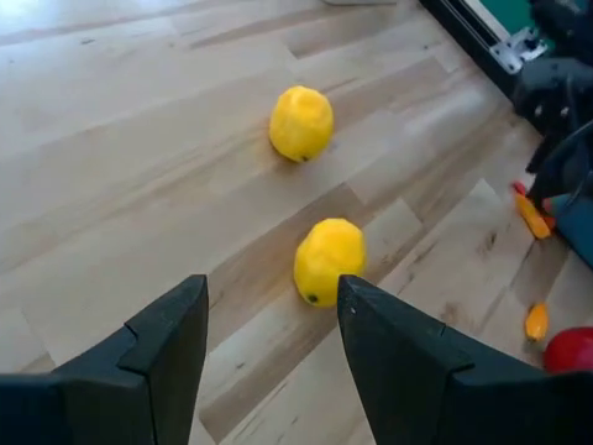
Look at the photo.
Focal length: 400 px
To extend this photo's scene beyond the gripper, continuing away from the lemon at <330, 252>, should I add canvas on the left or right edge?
left
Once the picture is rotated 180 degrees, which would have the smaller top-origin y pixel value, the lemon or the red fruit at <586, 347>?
the red fruit
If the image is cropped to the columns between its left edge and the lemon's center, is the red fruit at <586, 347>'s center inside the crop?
no
